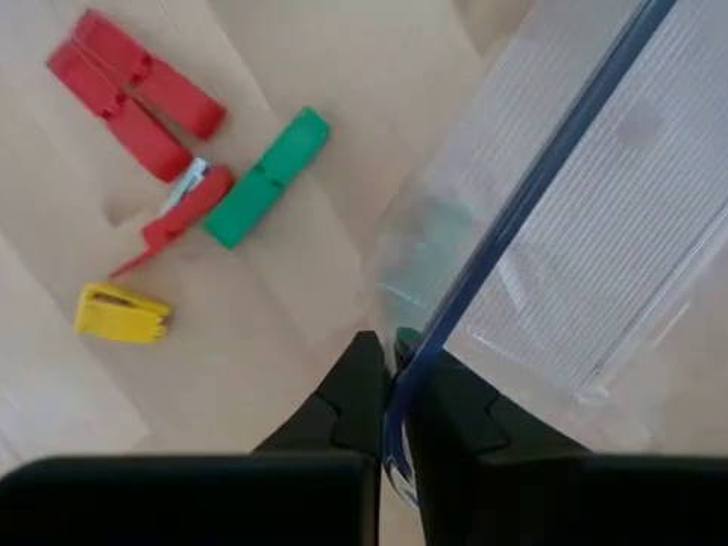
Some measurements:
- Please tell me the depth of point (53, 290) as seen from the camera. Use cm. Return JSON.
- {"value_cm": 23.4}
- Find how much deeper point (414, 238) is than point (561, 439) in this image. Use cm. Return JSON.
- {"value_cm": 18.1}
- Figure out whether point (346, 357) or point (225, 296) is nearer the camera. Return JSON.
- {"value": "point (346, 357)"}
- From this vantage point, how far off is point (510, 67) in cm? Return JSON.
- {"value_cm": 22.8}
- Find the depth of point (276, 199). Use cm. Return JSON.
- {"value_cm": 23.2}
